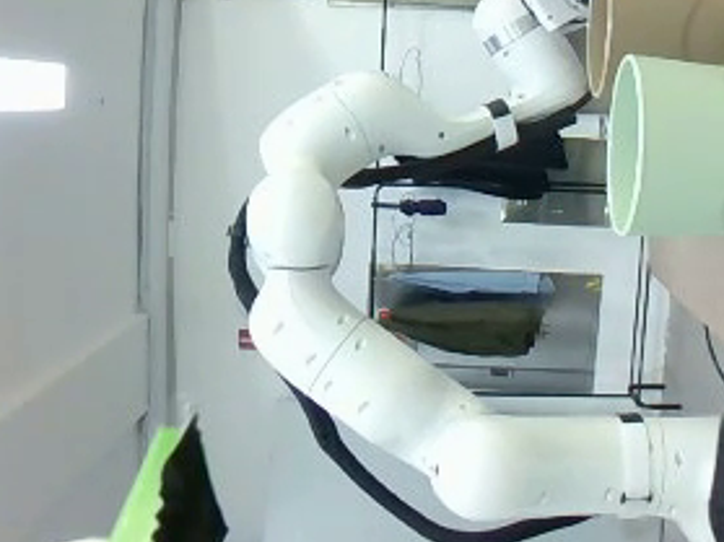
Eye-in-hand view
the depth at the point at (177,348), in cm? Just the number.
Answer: 459.4
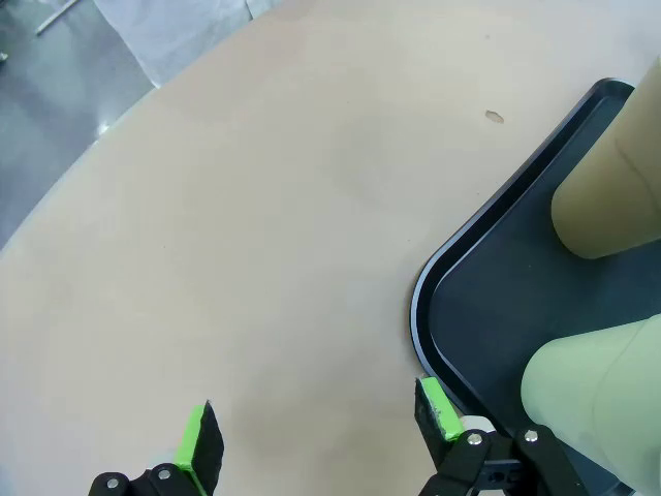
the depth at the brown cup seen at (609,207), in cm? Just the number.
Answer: 16.7
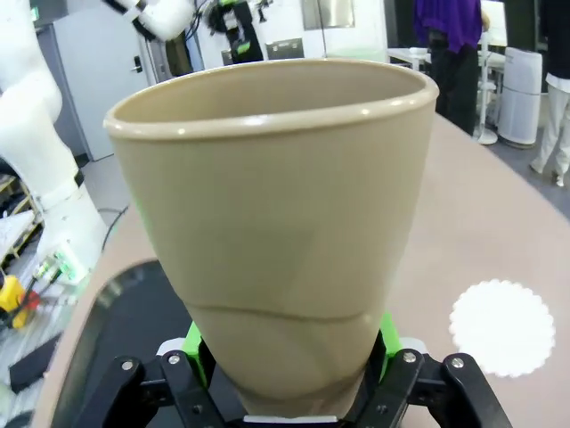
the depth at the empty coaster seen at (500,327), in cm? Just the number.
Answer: 21.0
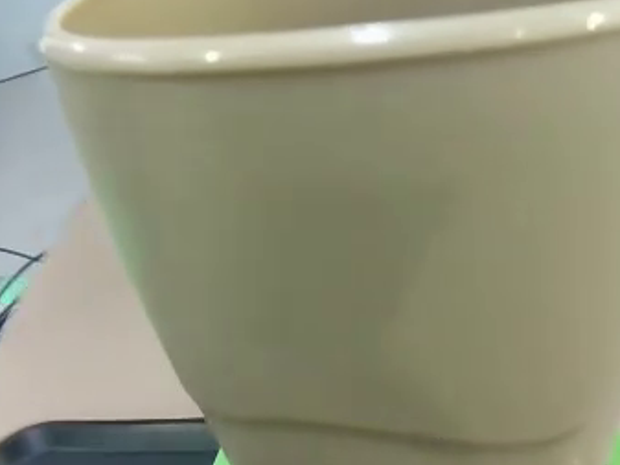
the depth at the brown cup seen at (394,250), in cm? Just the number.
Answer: 5.7
